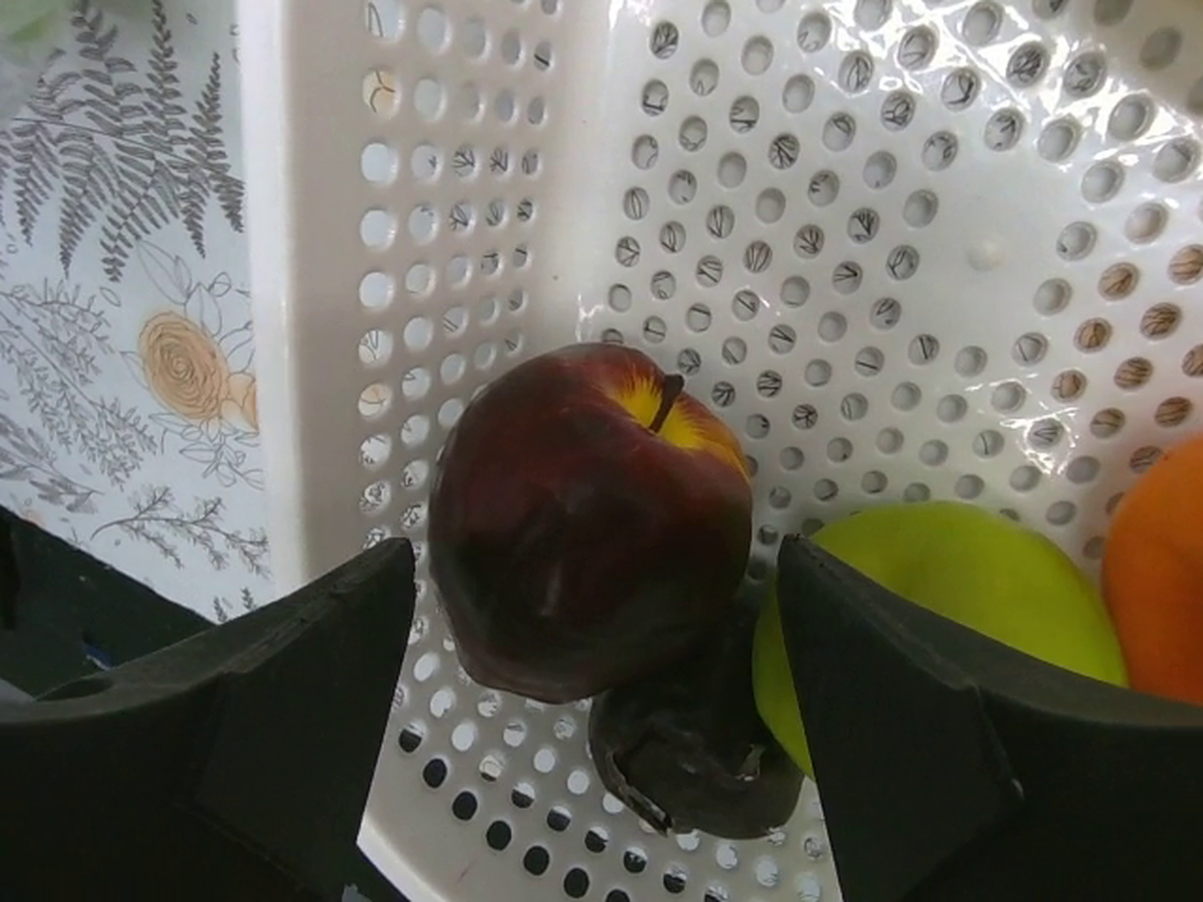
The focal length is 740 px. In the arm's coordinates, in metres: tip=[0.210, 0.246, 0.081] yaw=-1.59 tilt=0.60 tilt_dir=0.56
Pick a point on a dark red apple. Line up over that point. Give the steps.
Dark red apple: pixel (591, 498)
Spot straight below the gripper: (595, 554)
Error right in the picture ~ 0.001 m
Error up in the picture ~ 0.015 m
Picture right, in the arm's axes = (cos(yaw), sin(yaw)) = (cos(-1.59), sin(-1.59)) = (-0.019, -1.000)
Picture up, in the arm's axes = (-sin(yaw), cos(yaw)) = (1.000, -0.019)
Move = error right * picture right + error up * picture up = 0.001 * (-0.019, -1.000) + 0.015 * (1.000, -0.019) = (0.015, -0.001) m
New position = tip + move = (0.210, 0.246) + (0.015, -0.001) = (0.225, 0.245) m
Length of the move = sqrt(0.015**2 + (-0.001)**2) = 0.015 m
Lined up before the move (within 0.02 m)? 0.015 < 0.02, so yes
